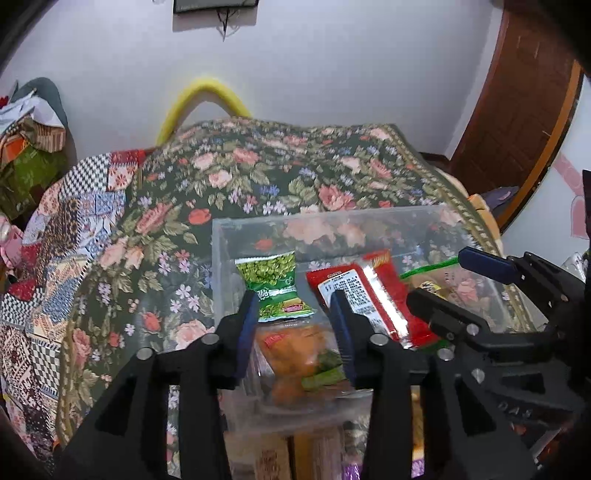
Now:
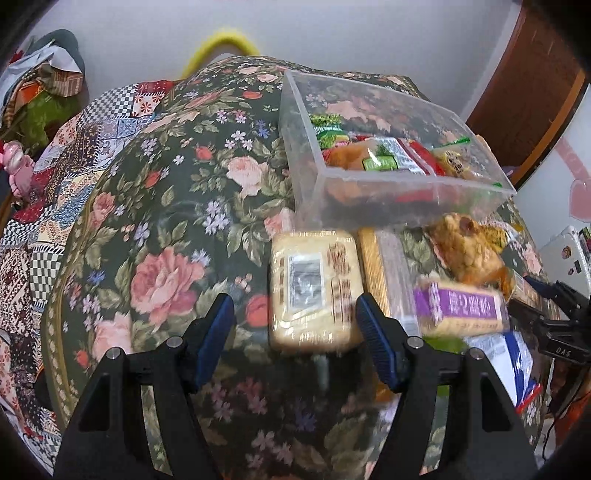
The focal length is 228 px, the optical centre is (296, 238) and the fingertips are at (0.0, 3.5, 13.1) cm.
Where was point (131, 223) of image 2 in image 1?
[108, 374]
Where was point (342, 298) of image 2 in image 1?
out of view
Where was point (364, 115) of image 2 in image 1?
[331, 230]
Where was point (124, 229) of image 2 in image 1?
[104, 377]
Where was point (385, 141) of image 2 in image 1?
[342, 284]
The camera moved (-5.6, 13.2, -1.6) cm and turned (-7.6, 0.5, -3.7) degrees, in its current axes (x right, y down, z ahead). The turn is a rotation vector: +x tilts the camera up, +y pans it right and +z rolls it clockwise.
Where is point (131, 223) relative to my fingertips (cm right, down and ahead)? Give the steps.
Match in image 1: (108, 374)
Lens distortion: too large to triangulate
Estimated depth ≈ 18.3 cm
Right of the camera ≈ -16.4 cm
Down from the camera ≈ -1.5 cm
Offset = (right, down, depth) - fingertips = (-16.4, -1.5, 18.3) - (0.0, 3.5, 13.1) = (-16.4, -5.0, 5.2) cm
Between the fingers? no
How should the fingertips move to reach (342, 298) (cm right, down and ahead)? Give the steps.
Match in image 1: out of view, so can't triangulate
Estimated depth ≈ 12.5 cm
Right of the camera = (x - centre x) * depth / focal length = (342 - 296) * 12.5 / 228 = 2.5 cm
Down from the camera = (y - centre y) * depth / focal length = (298 - 238) * 12.5 / 228 = 3.3 cm
Offset = (right, down, depth) - fingertips = (2.5, 3.3, 12.5) - (0.0, 3.5, 13.1) = (2.5, -0.2, -0.6) cm
Between the fingers? maybe
